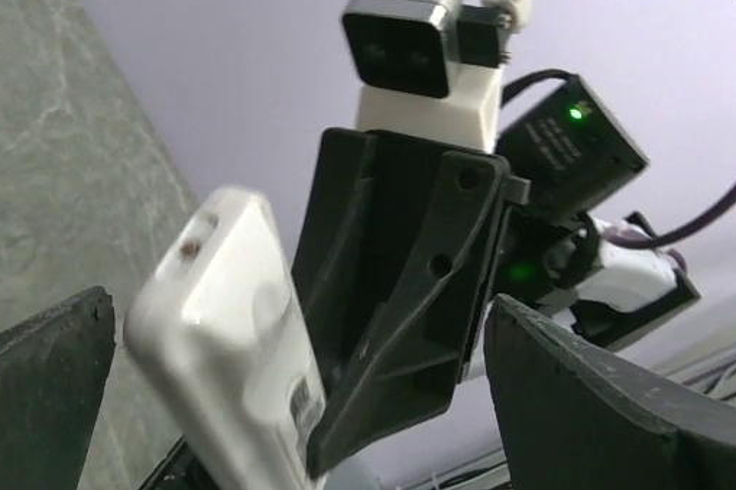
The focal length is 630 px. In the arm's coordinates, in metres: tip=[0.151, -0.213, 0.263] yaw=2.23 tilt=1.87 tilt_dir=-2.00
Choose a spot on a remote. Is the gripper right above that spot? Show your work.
Remote: at (242, 357)
Spot straight below the gripper: (275, 317)
Error right in the picture ~ -0.001 m
Error up in the picture ~ -0.012 m
Picture right, in the arm's axes = (cos(yaw), sin(yaw)) = (cos(2.23), sin(2.23)) = (-0.612, 0.790)
Picture up, in the arm's axes = (-sin(yaw), cos(yaw)) = (-0.790, -0.612)
Move = error right * picture right + error up * picture up = -0.001 * (-0.612, 0.790) + (-0.012) * (-0.790, -0.612) = (0.010, 0.007) m
Goal = tip + move = (0.151, -0.213) + (0.010, 0.007) = (0.161, -0.206) m
Distance to move = sqrt(0.010**2 + 0.007**2) = 0.012 m
Lined up (within 0.02 m)? 0.012 < 0.02, so yes
